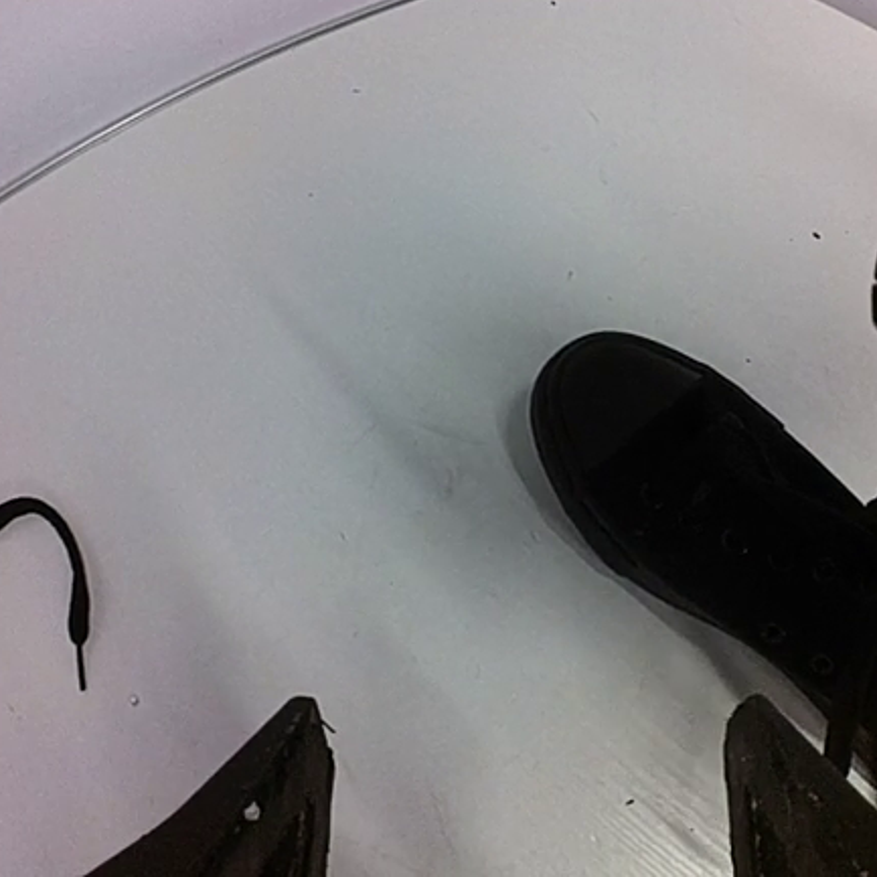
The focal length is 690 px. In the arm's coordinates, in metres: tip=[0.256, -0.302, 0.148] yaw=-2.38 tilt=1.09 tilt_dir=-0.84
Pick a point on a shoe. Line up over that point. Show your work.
Shoe: at (677, 476)
Where the gripper would land: (508, 784)
Error right in the picture ≈ 0.055 m
Error up in the picture ≈ 0.098 m
Picture right, in the arm's axes = (cos(yaw), sin(yaw)) = (cos(-2.38), sin(-2.38)) = (-0.724, -0.690)
Picture up, in the arm's axes = (-sin(yaw), cos(yaw)) = (0.690, -0.724)
Move = error right × picture right + error up × picture up = 0.055 × (-0.724, -0.690) + 0.098 × (0.690, -0.724) = (0.028, -0.109) m
Target = tip + move = (0.256, -0.302) + (0.028, -0.109) = (0.284, -0.411) m
Distance to move = √(0.028² + (-0.109)²) = 0.113 m
Already lined up (within 0.02 m)? 0.113 ≥ 0.02, so no
